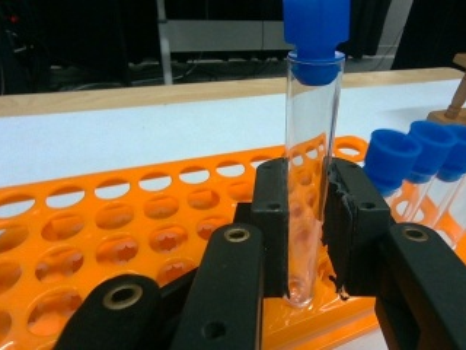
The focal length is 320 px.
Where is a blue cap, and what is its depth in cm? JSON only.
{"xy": [393, 150], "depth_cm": 9.8}
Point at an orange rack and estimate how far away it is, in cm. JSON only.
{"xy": [67, 232], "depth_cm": 15.6}
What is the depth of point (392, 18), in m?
2.521
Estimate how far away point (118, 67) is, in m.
1.488
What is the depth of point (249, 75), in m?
2.056
